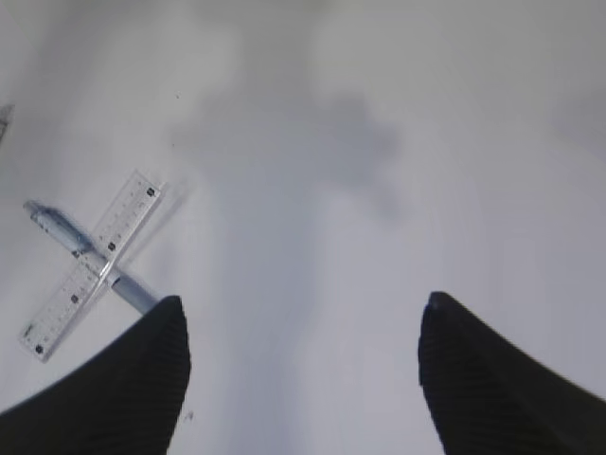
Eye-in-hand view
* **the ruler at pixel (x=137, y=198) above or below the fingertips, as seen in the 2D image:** above
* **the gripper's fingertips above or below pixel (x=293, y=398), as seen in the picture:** above
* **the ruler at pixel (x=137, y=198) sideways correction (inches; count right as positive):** -4.4
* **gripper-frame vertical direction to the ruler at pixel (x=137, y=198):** down
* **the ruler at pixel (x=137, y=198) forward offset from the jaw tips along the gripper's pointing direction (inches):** 8.3
